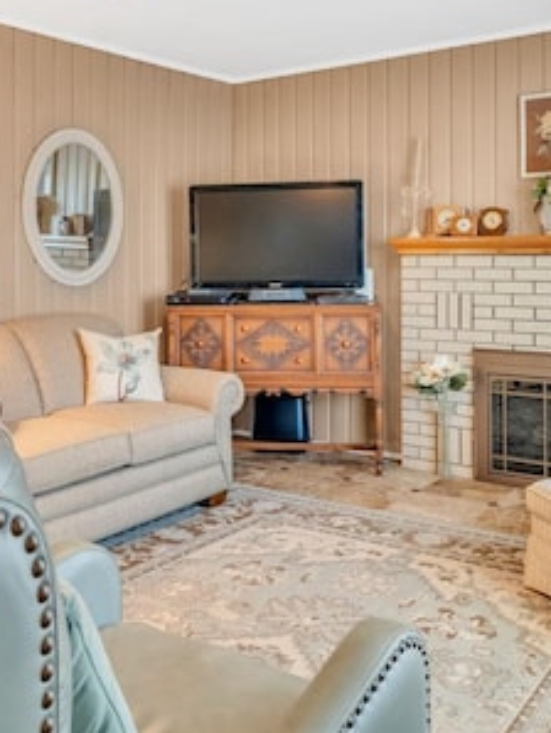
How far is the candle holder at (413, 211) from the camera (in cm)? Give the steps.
Edges: (414, 185), (414, 238)
Real span ~ 30.6 cm
Span in the image = 238 - 185 = 53 px
Focal length ~ 840 px
Distance = focal length * real span / span in the image = 840 * 30.6 / 53 = 485.0 cm
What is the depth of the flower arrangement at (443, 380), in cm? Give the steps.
Edges: (410, 377), (471, 377)
Real span ~ 33.4 cm
Span in the image = 471 - 410 = 61 px
Distance = focal length * real span / span in the image = 840 * 33.4 / 61 = 459.9 cm
